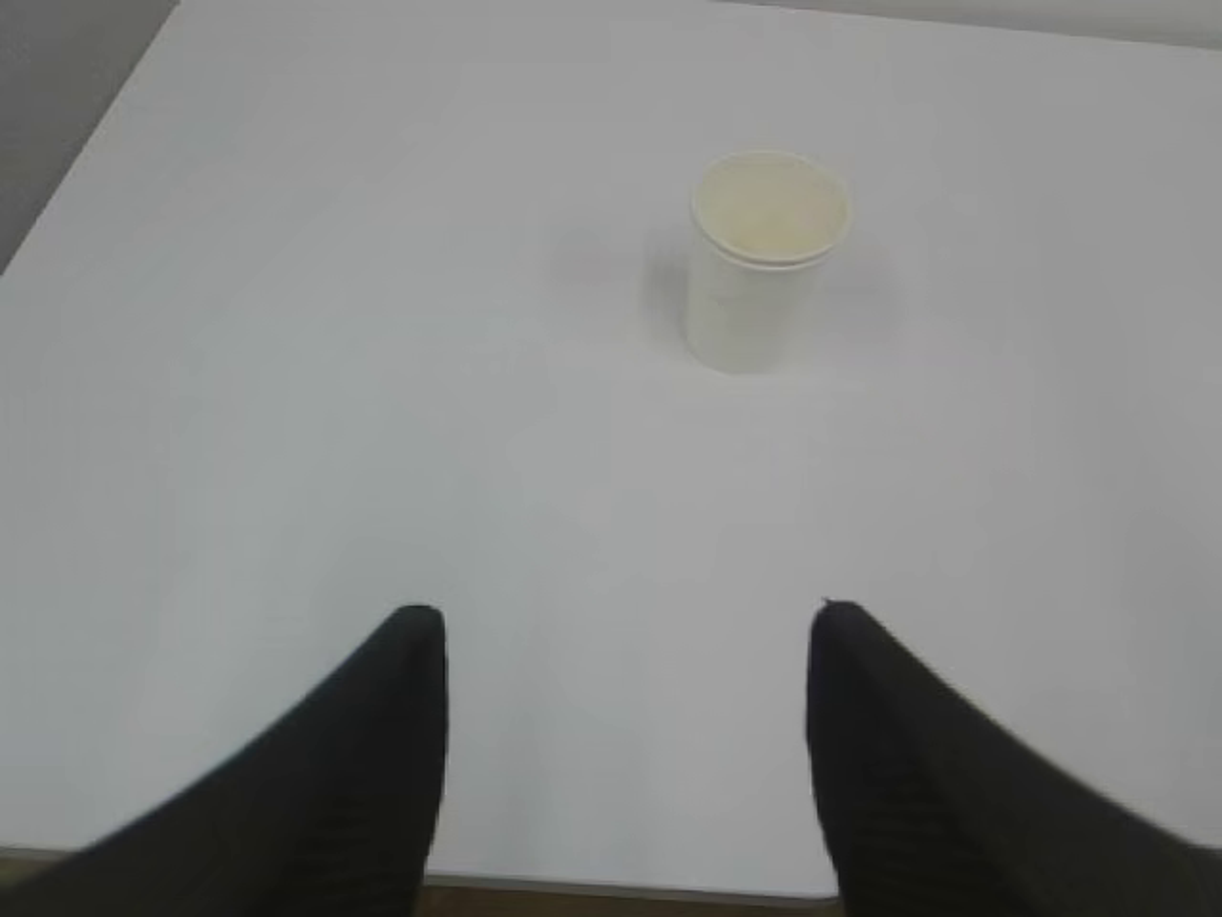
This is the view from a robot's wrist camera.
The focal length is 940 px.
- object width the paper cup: 6 cm.
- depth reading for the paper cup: 45 cm.
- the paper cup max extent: 10 cm.
